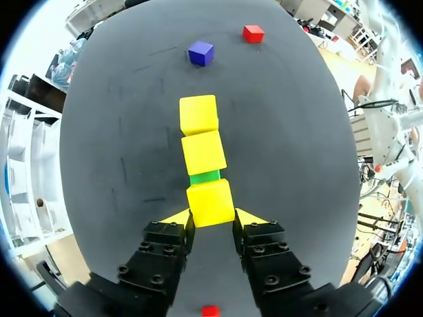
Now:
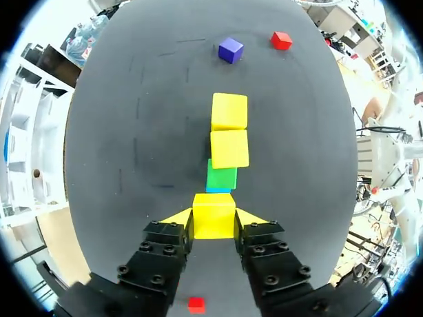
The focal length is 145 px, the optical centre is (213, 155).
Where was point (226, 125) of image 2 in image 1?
[196, 129]
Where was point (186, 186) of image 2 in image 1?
[177, 197]
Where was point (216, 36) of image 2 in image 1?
[186, 41]
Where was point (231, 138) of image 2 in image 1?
[202, 141]
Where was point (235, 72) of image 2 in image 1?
[209, 74]
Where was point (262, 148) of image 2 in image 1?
[248, 146]
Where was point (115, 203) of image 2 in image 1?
[113, 222]
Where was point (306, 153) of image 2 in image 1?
[296, 143]
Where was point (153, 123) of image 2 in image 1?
[136, 138]
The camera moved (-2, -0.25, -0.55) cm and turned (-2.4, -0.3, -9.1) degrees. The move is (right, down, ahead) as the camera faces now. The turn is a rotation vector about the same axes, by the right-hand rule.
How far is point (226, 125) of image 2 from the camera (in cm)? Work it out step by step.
In image 1: (196, 129)
Lens distortion: small
Corrected for the turn = (196, 129) rotated by (2.4, 0.3, 9.1) degrees = (201, 120)
Shift in x = 201 - 226 = -25 px
Pixels from centre = 201 - 213 = -12 px
Depth = (focal length * move right - pixels from centre * move ahead) / shift = (145 * (-2) - (-12) * (-0.55)) / (-25) = (-290 - 6.6) / (-25) = -296.6 / (-25) = 11.9 cm
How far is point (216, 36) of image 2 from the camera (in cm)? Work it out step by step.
In image 1: (186, 41)
Lens distortion: too large to triangulate
Estimated depth ~ 21.7 cm
